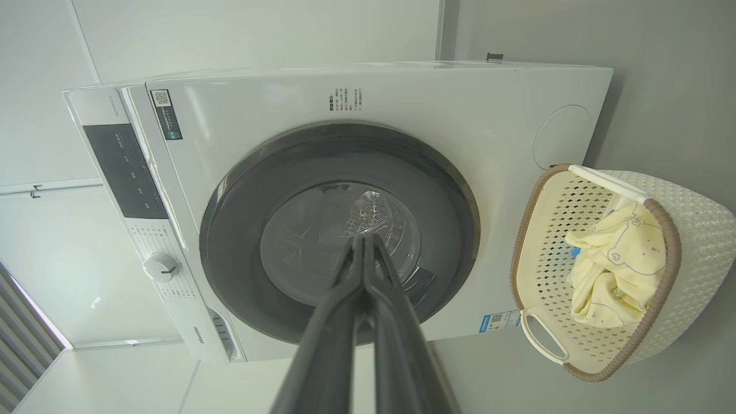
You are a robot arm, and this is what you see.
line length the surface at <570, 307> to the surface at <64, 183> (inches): 56
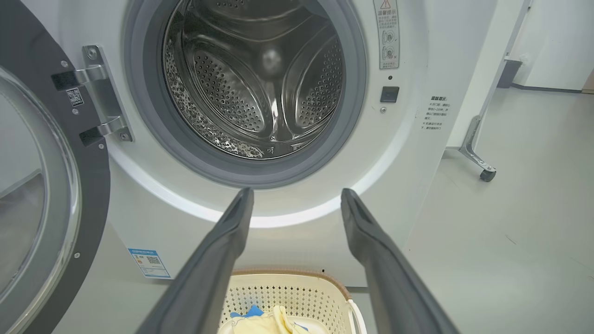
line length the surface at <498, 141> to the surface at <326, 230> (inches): 57
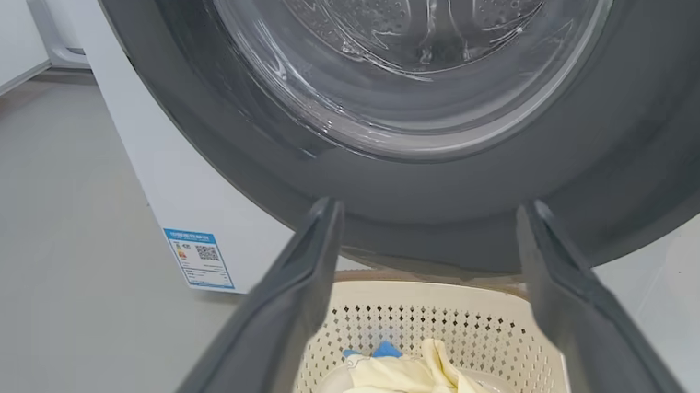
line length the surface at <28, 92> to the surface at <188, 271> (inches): 37
